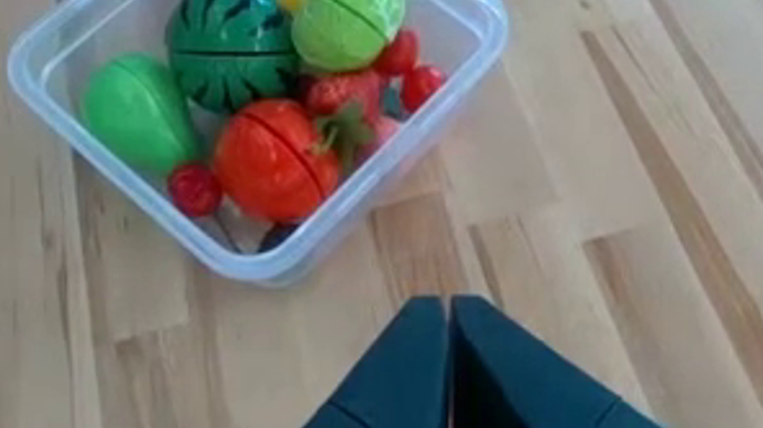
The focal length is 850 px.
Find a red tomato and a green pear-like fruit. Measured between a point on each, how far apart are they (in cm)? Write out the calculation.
Red tomato: pixel (274, 163), depth ≈ 34.9 cm
Green pear-like fruit: pixel (132, 107), depth ≈ 37.5 cm
Difference in the image plane ≈ 7.1 cm
Depth difference = 37.5 - 34.9 = 2.6 cm
Total distance = sqrt(difference in the image plane^2 + depth difference^2) = sqrt(7.1^2 + 2.6^2) = 7.6 cm
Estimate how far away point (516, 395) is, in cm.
7.7
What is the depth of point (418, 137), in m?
0.34
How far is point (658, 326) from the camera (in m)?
0.36
